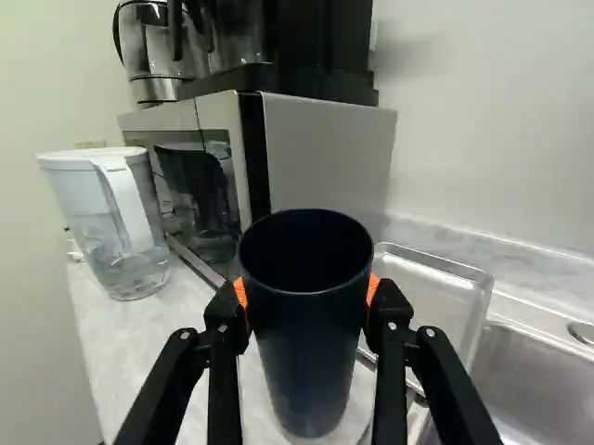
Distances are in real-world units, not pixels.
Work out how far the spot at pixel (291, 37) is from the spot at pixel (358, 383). 48.9 cm
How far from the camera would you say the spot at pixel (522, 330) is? 34.0 cm
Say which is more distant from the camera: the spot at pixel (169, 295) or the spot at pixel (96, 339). the spot at pixel (169, 295)
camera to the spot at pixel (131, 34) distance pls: 40.6 cm
